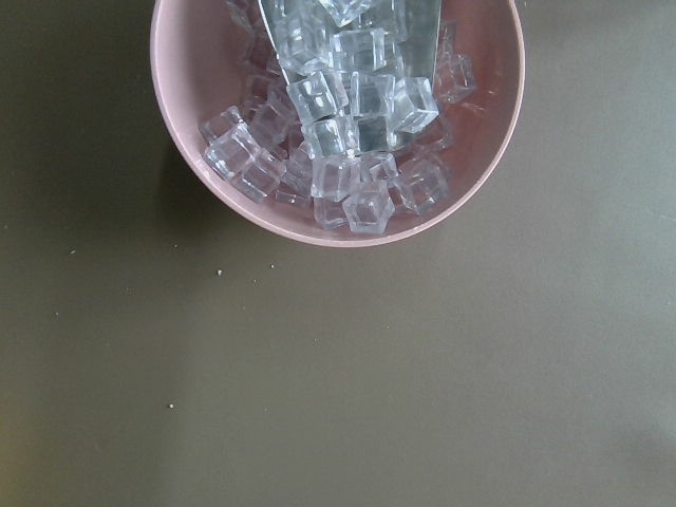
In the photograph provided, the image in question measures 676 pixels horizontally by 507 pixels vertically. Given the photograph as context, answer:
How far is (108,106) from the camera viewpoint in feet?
1.10

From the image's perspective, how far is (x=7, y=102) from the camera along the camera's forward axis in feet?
1.07

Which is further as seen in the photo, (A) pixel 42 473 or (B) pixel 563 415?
(B) pixel 563 415

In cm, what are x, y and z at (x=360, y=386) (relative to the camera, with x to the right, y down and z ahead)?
(1.6, 9.9, 36.2)

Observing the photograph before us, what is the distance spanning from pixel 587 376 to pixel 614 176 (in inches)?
6.26

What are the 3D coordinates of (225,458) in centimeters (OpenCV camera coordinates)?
(-8.1, 14.8, 35.0)

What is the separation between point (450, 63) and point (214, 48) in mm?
147

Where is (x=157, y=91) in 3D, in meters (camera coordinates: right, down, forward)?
(-0.092, -0.081, 0.247)

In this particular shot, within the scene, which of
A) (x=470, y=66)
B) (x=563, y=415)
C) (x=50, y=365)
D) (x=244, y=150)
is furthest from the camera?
(x=563, y=415)

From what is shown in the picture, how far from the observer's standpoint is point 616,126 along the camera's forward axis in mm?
384

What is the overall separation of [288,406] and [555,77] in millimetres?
320

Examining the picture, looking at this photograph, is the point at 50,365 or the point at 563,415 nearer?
the point at 50,365

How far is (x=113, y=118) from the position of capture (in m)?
0.34

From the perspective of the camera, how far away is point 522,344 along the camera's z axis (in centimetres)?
37.7

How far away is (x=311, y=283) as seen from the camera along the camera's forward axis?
0.35 meters

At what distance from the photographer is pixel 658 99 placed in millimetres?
388

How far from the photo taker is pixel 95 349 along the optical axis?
33.7cm

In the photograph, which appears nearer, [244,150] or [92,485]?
[244,150]

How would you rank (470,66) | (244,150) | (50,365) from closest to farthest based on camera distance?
1. (244,150)
2. (470,66)
3. (50,365)

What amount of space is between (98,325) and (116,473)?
0.10m

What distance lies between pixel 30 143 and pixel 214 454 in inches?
9.84

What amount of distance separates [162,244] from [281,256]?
0.08 metres

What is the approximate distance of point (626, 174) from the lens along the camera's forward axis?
0.39 metres
